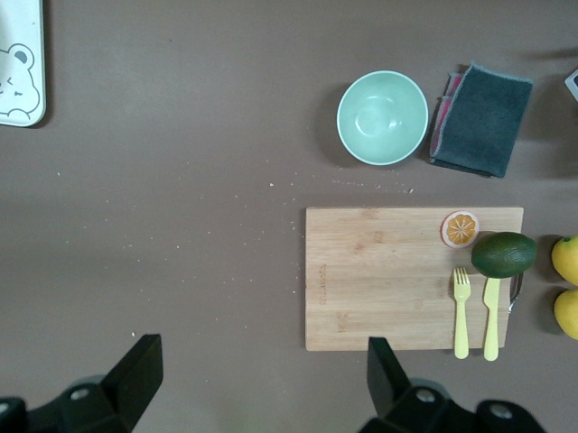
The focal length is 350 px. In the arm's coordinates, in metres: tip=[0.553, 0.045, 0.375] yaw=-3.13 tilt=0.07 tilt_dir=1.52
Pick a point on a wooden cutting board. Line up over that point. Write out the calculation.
Wooden cutting board: pixel (380, 263)
Spot straight below the gripper: (282, 210)
Gap right in the picture ≈ 0.150 m
Gap up in the picture ≈ -0.082 m
Picture right, in the arm's axes = (cos(yaw), sin(yaw)) = (cos(-3.13), sin(-3.13)) = (-1.000, -0.012)
Picture up, in the arm's axes = (-sin(yaw), cos(yaw)) = (0.012, -1.000)
Move = gap right × picture right + gap up × picture up = 0.150 × (-1.000, -0.012) + (-0.082) × (0.012, -1.000) = (-0.151, 0.080) m
New position = tip + move = (0.553, 0.045) + (-0.151, 0.080) = (0.402, 0.125) m
Length of the move = √((-0.151)² + 0.080²) = 0.171 m
Lined up before moving (within 0.02 m)? 0.171 ≥ 0.02, so no
